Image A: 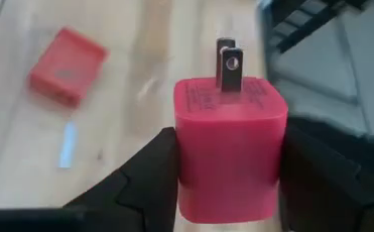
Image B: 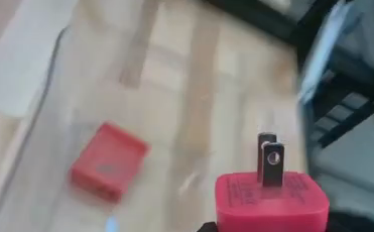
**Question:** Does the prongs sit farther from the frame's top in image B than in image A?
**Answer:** yes

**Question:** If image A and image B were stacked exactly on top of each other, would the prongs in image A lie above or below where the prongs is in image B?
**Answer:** above

